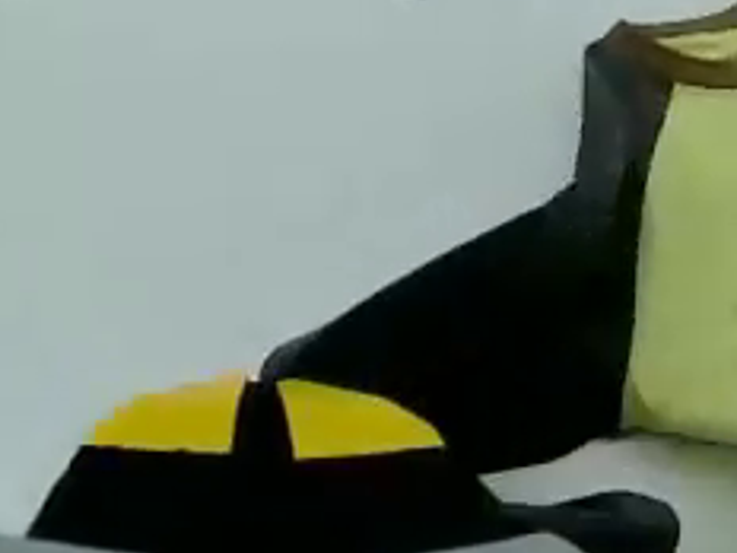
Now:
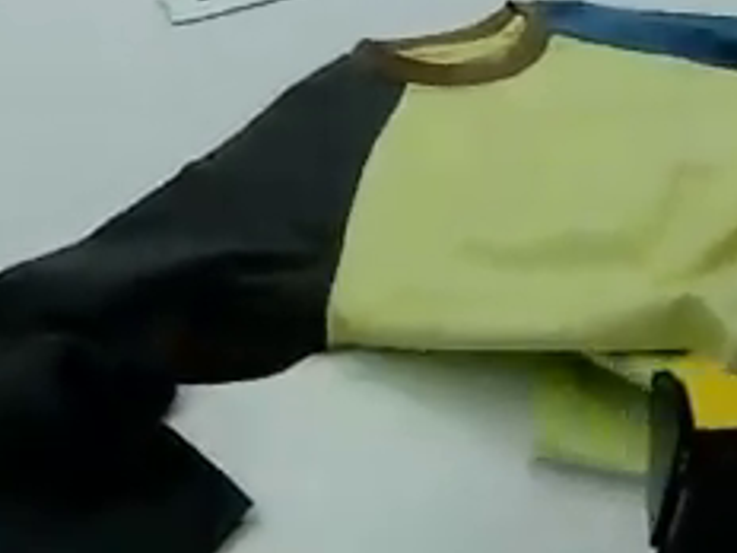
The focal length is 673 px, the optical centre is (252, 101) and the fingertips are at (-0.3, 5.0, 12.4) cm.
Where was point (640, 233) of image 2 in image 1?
out of view
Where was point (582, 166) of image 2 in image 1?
out of view
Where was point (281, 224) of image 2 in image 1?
[567, 262]
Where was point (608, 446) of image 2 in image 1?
out of view
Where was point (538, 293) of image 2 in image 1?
out of view
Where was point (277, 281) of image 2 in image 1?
[569, 332]
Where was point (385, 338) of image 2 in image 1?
[677, 407]
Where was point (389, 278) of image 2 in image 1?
[677, 331]
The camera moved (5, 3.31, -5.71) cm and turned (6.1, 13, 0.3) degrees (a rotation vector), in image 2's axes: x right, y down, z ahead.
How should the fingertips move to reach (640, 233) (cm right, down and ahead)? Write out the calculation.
In image 1: out of view, so can't triangulate
Depth ≈ 26.7 cm
Right of the camera ≈ 17.8 cm
Down from the camera ≈ 6.1 cm
Offset = (right, down, depth) - fingertips = (17.8, 6.1, 26.7) - (-0.3, 5.0, 12.4) = (18.1, 1.1, 14.3) cm
Between the fingers? no
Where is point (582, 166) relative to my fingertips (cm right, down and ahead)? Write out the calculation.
In image 1: out of view, so can't triangulate
Depth ≈ 31.0 cm
Right of the camera ≈ 16.7 cm
Down from the camera ≈ 3.3 cm
Offset = (right, down, depth) - fingertips = (16.7, 3.3, 31.0) - (-0.3, 5.0, 12.4) = (17.0, -1.7, 18.6) cm
Between the fingers? no
